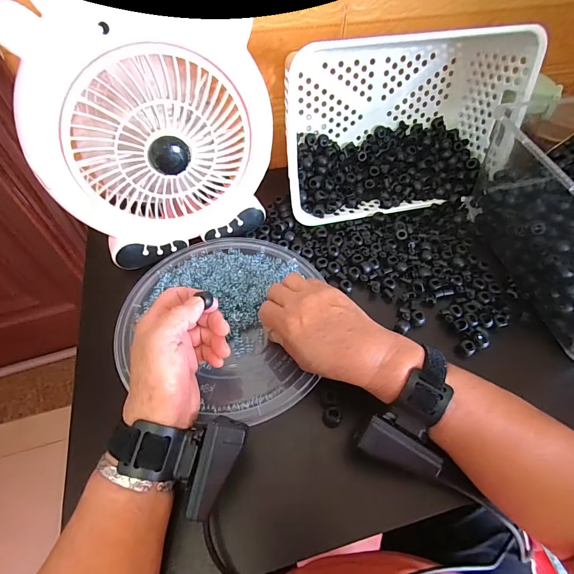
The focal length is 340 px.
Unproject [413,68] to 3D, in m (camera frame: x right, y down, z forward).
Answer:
(0.181, -0.312, 0.489)

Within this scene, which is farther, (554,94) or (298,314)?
(554,94)

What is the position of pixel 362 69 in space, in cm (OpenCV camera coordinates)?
(10.4, -30.0, 47.4)

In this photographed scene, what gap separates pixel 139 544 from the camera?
0.233 meters

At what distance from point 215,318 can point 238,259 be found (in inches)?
5.10

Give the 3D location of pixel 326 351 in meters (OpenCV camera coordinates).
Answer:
(0.035, 0.056, 0.300)

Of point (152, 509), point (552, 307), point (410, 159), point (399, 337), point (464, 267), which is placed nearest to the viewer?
point (152, 509)

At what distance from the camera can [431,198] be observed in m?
0.504

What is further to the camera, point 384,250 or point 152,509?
point 384,250

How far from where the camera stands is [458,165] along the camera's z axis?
510 millimetres

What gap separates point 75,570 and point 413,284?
1.316ft

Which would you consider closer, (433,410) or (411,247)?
(433,410)

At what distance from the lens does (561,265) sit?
0.374 meters

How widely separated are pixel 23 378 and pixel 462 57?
1.430 m

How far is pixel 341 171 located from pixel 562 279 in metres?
0.311

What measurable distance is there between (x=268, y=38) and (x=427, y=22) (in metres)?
0.224

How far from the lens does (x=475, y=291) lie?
0.420 meters

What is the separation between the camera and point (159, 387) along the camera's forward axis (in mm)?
245

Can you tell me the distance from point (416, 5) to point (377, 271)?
35.2cm

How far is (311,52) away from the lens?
1.461 ft

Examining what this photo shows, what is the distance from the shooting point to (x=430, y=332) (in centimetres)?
40.8

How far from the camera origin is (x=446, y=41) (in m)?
0.477

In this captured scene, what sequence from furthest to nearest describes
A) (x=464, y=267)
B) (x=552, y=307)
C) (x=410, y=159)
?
(x=410, y=159)
(x=464, y=267)
(x=552, y=307)
